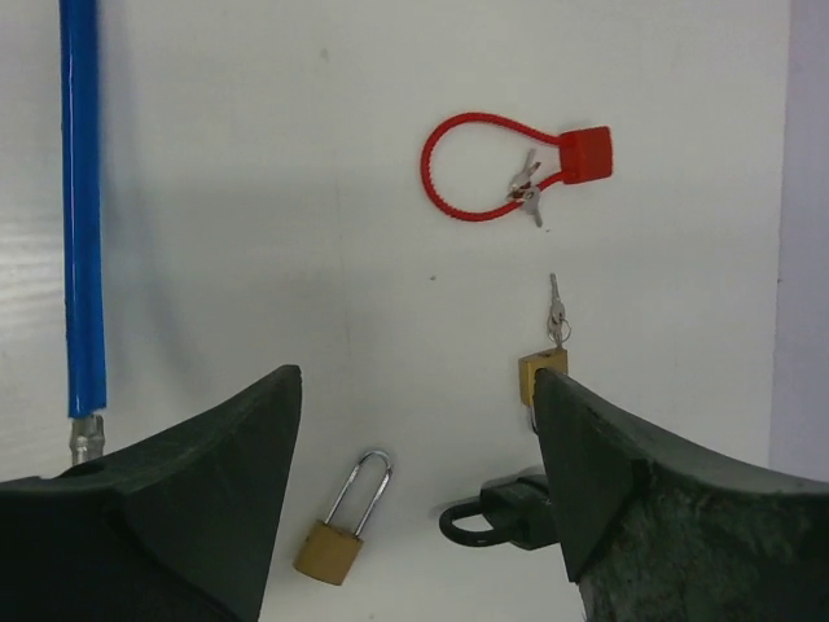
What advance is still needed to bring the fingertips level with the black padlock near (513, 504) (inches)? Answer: 1.1
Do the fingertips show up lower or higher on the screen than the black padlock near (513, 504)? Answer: higher
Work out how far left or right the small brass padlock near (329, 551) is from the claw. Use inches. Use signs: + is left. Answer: +1.8
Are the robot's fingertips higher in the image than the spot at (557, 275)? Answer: no
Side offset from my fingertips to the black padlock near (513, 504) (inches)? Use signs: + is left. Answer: -2.3
